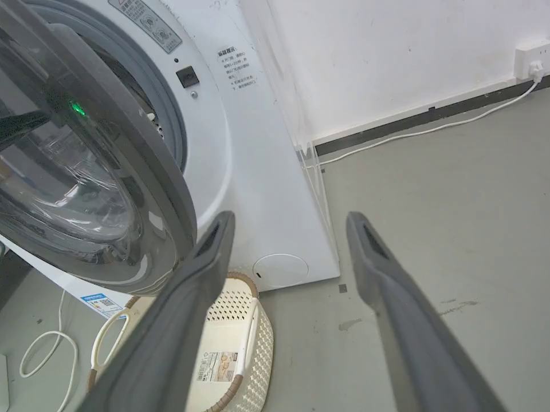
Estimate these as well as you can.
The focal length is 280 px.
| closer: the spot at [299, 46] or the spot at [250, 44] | spot at [250, 44] |
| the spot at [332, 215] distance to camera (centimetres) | 77.8 |
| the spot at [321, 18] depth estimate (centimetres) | 74.7 |
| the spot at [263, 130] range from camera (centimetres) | 37.8 |
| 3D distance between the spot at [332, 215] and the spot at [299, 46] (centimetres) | 49.4 |
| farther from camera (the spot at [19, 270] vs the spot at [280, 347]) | spot at [19, 270] |
